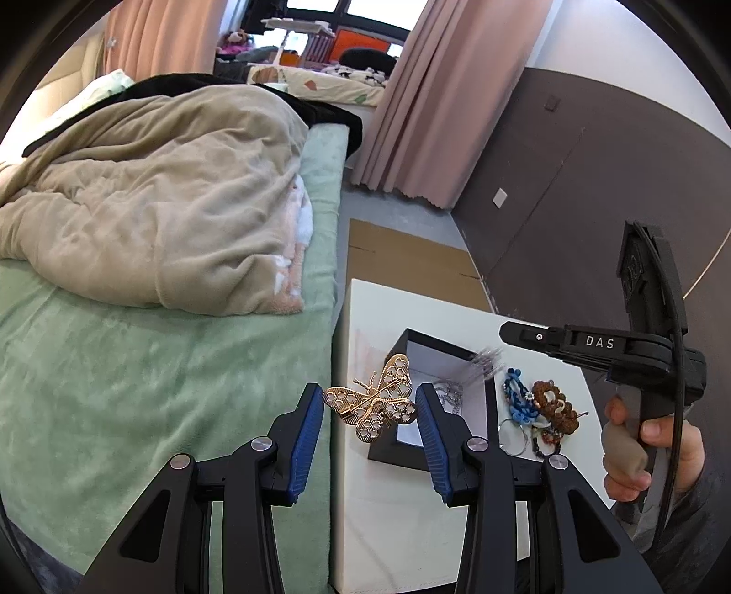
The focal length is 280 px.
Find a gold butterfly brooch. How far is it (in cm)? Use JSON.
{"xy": [375, 405], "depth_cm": 11.5}
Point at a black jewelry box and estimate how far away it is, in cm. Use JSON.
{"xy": [389, 450], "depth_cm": 20.5}
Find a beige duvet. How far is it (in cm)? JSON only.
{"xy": [160, 206], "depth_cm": 25.2}
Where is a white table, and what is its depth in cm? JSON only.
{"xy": [393, 526], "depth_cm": 19.5}
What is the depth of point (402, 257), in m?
1.25
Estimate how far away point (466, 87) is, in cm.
106.7
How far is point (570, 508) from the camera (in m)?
0.04
